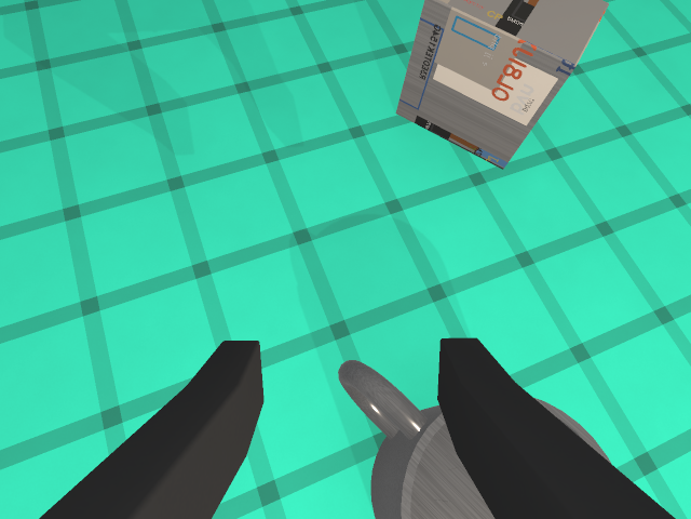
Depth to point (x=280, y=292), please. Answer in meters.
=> 0.234 meters.
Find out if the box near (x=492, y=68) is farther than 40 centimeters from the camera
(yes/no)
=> No.
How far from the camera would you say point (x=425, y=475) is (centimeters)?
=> 20.1 centimeters.
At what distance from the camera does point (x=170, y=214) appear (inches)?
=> 9.7 inches.
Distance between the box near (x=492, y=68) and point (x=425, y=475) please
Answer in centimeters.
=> 20.4 centimeters.
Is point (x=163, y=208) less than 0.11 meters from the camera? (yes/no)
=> No.
